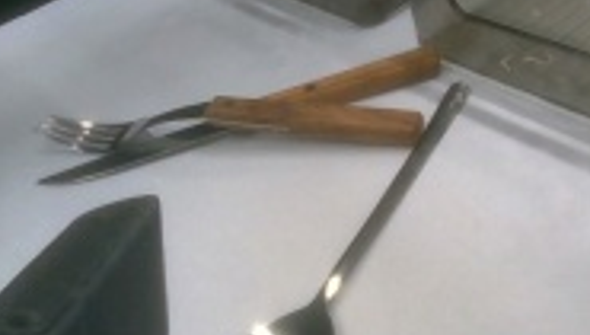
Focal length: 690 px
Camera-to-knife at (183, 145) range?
roughly 336 mm
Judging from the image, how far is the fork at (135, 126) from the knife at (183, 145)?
roughly 39 mm
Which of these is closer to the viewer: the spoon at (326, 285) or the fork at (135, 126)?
the spoon
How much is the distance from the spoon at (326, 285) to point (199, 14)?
roughly 257 mm
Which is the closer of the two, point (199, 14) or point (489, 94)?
point (489, 94)
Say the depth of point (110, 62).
roughly 432 mm
